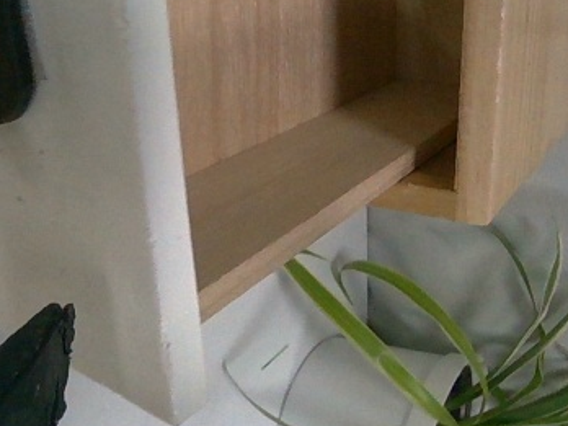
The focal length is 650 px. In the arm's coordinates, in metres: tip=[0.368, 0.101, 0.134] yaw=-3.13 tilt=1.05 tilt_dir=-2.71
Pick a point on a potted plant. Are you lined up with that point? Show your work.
Potted plant: at (454, 420)
Where the gripper would land if lowered straight down: (71, 251)
Offset right in the picture ≈ 0.359 m
Offset up in the picture ≈ -0.219 m
Picture right, in the arm's axes = (cos(yaw), sin(yaw)) = (cos(-3.13), sin(-3.13)) = (-1.000, -0.012)
Picture up, in the arm's axes = (-sin(yaw), cos(yaw)) = (0.012, -1.000)
Move = offset right × picture right + offset up × picture up = 0.359 × (-1.000, -0.012) + (-0.219) × (0.012, -1.000) = (-0.362, 0.215) m
Goal = tip + move = (0.368, 0.101) + (-0.362, 0.215) = (0.006, 0.316) m
Distance to move = √((-0.362)² + 0.215²) = 0.421 m
Lined up (within 0.02 m)? 0.421 ≥ 0.02, so no
